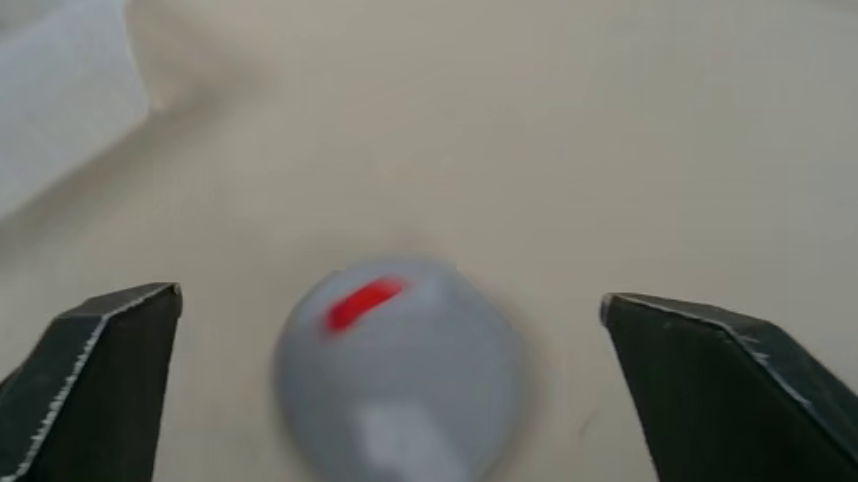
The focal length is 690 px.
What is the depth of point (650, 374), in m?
0.09
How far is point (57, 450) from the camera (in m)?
0.06
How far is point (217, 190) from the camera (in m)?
0.20
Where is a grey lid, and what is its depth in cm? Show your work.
Pixel: (398, 383)
Edges: (303, 297), (491, 469)
Apparent size = sqrt((491 - 303)**2 + (469 - 297)**2) = 255 px
Real size ~ 6.2 cm
Distance from the camera = focal length * real size / apparent size = 690 * 6.2 / 255 = 16.8 cm
